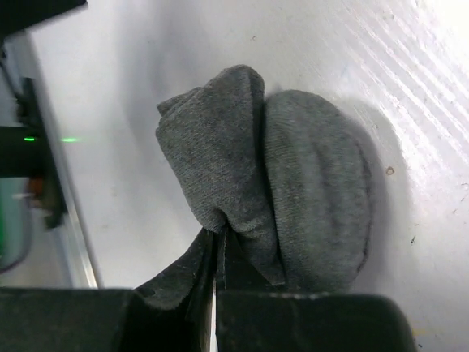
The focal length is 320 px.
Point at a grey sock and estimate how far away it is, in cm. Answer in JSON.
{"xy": [318, 173], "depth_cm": 11.0}
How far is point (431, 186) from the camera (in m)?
0.101
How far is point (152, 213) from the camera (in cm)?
22.5
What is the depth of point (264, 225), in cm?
11.6
